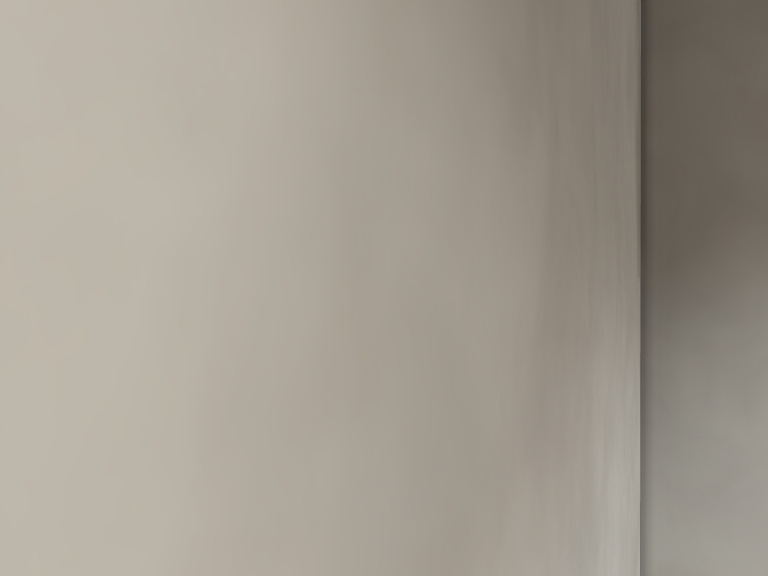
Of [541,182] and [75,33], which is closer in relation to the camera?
[75,33]

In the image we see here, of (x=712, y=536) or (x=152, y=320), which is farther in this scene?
(x=712, y=536)

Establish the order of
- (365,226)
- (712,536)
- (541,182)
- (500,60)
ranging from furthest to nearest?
(712,536), (541,182), (500,60), (365,226)

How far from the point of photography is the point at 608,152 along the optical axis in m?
1.486

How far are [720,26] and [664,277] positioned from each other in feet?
2.751

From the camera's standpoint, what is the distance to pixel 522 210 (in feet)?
2.388

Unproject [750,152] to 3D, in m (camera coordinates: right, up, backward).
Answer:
(1.177, 0.435, -2.305)

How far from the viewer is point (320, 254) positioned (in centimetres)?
33.1

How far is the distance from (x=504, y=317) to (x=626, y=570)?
5.021ft

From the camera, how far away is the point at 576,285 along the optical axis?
42.16 inches

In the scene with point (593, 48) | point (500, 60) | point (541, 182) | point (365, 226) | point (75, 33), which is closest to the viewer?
point (75, 33)

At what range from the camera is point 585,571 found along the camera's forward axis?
45.74 inches

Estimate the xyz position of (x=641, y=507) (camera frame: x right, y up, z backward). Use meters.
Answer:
(0.862, -0.735, -2.405)

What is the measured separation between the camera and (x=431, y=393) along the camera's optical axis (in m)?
0.473

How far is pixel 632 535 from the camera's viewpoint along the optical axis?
209.4 cm

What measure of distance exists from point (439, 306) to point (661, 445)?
7.071ft

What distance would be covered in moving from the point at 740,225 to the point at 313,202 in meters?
2.315

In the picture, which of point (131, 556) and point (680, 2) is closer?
point (131, 556)

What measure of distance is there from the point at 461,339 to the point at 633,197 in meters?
1.763

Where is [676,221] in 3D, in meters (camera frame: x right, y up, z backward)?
(0.972, 0.221, -2.386)

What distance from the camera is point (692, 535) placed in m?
2.341

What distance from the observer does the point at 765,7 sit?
7.544 feet

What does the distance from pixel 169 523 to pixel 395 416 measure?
0.196m
